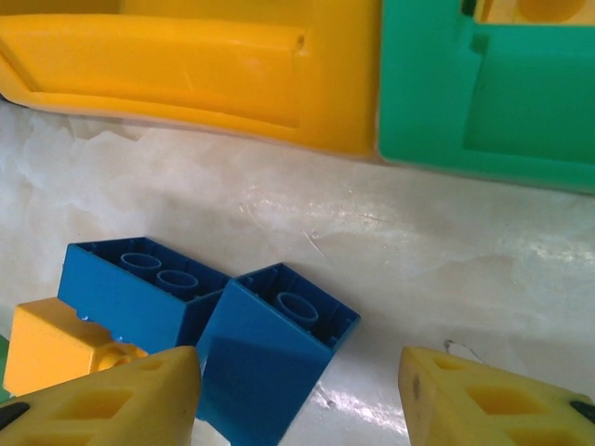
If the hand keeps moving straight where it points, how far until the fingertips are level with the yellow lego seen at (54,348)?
2.0 cm
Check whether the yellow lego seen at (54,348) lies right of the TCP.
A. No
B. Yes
A. No
